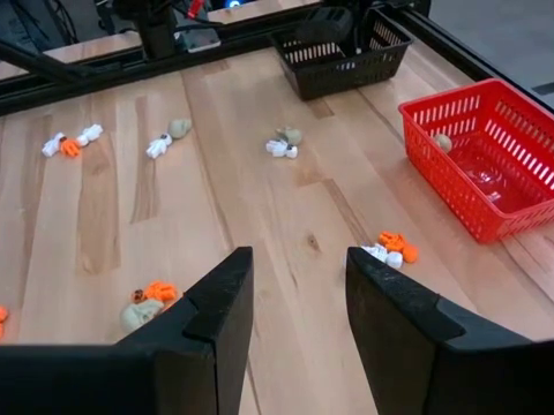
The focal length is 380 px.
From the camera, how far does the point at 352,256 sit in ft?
0.33

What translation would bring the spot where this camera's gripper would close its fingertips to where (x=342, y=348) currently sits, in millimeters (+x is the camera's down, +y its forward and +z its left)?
(85, 164, -39)

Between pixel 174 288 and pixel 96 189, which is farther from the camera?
pixel 96 189

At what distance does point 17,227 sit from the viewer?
38.4cm

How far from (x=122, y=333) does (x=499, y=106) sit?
407mm

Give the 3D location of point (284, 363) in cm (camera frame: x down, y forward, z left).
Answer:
(11.3, 27.0, -0.5)

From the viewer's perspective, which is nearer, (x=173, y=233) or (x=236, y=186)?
(x=173, y=233)

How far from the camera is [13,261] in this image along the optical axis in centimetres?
35.6

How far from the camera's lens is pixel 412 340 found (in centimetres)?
6.9

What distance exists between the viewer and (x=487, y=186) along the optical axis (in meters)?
0.36

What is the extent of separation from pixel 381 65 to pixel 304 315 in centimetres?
32.9

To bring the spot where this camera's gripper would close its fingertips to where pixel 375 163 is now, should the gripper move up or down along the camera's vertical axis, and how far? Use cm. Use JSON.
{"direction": "up", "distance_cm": 6.5}

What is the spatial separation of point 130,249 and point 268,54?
1.222 ft

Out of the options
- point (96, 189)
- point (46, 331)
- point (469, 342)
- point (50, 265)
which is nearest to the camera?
point (469, 342)

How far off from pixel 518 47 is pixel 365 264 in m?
2.67

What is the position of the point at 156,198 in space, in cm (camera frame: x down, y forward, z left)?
(-0.9, 39.2, 12.6)

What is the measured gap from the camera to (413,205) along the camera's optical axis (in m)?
0.35

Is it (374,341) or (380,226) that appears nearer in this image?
(374,341)

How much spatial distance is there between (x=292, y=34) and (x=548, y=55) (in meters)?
2.25

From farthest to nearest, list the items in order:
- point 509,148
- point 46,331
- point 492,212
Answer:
point 509,148
point 46,331
point 492,212

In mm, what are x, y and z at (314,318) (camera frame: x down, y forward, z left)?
(86, 290, -29)

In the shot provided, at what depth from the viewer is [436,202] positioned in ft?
1.16

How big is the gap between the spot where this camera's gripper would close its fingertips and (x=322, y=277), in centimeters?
21.0

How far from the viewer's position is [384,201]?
359 mm

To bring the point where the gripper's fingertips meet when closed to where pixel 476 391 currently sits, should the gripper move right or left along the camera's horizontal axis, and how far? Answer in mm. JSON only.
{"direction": "right", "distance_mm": 19}

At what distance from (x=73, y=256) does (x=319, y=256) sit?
0.758 feet

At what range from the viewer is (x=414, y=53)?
529mm
